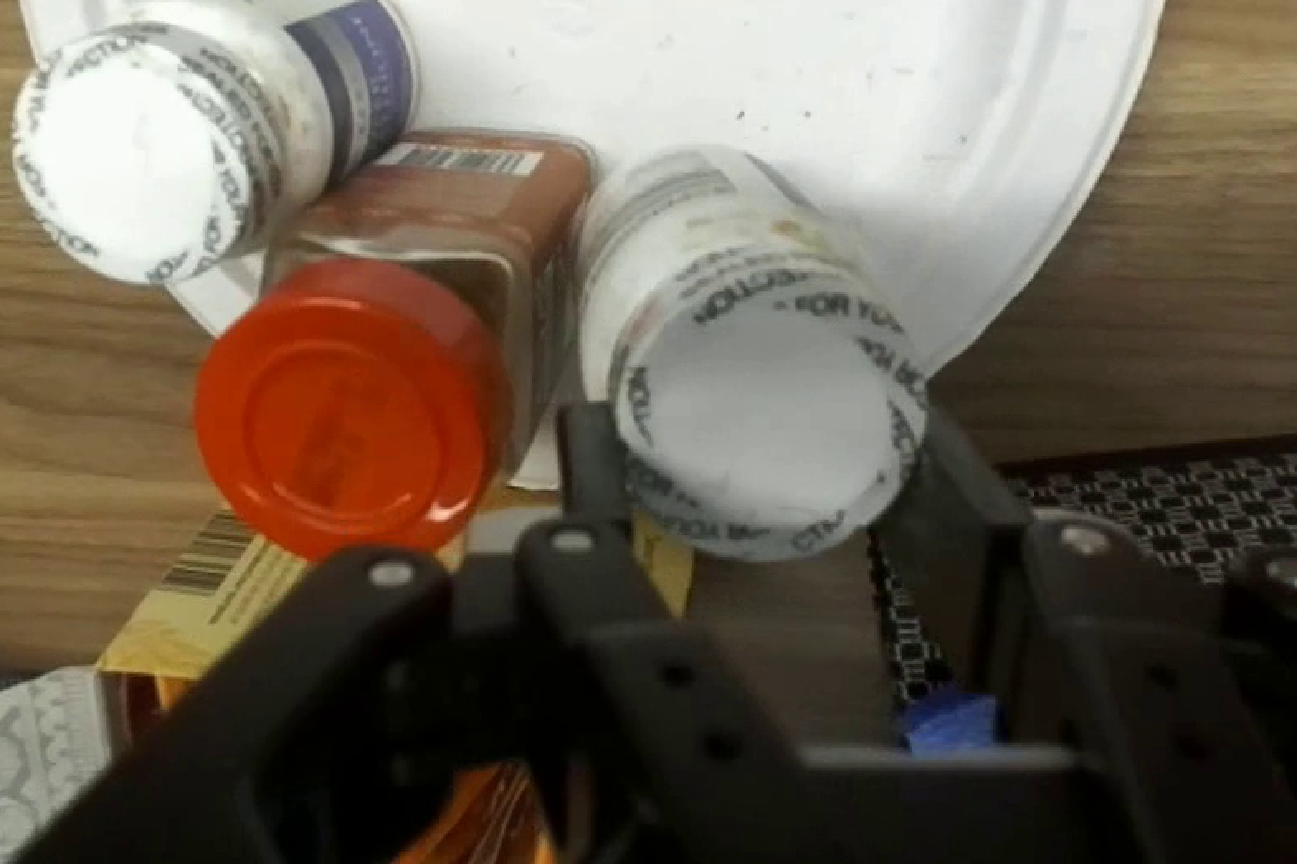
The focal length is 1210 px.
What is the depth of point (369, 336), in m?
0.167
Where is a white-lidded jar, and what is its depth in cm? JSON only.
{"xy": [220, 106], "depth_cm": 18.1}
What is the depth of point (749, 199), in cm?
17.9
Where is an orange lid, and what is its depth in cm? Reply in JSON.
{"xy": [352, 395], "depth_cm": 17.1}
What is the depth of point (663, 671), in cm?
9.6
